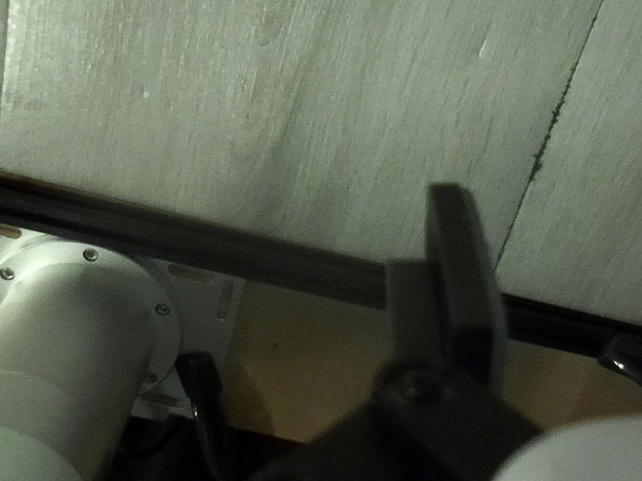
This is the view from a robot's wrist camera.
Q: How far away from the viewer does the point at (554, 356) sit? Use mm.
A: 564
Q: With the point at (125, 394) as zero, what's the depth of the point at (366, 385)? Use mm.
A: 97
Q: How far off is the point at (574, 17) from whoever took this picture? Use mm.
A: 455
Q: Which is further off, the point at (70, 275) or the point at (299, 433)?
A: point at (299, 433)
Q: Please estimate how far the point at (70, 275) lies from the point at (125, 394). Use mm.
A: 75
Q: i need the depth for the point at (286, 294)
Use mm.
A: 557
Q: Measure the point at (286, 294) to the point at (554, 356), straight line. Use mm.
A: 179
